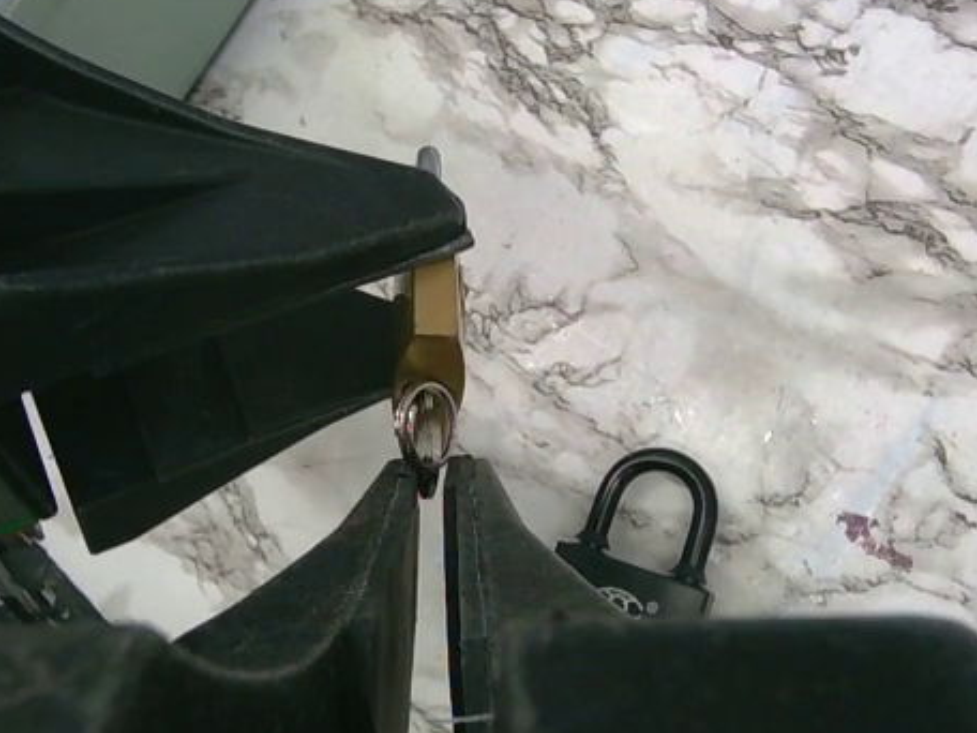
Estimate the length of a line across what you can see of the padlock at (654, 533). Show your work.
True size ≈ 4.3 cm
Opposite edges: (596, 493), (704, 567)
Size in pixels = √((704 - 596)² + (567 - 493)²) = 131 px
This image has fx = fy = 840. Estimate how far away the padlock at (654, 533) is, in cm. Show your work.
Depth = focal length · true size / size in pixels = 840 · 4.3 / 131 = 27.6 cm
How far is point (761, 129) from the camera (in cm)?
31.3
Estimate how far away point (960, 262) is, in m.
0.276
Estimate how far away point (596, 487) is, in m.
0.303
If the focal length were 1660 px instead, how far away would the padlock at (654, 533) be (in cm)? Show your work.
Depth = focal length · true size / size in pixels = 1660 · 4.3 / 131 = 54.5 cm
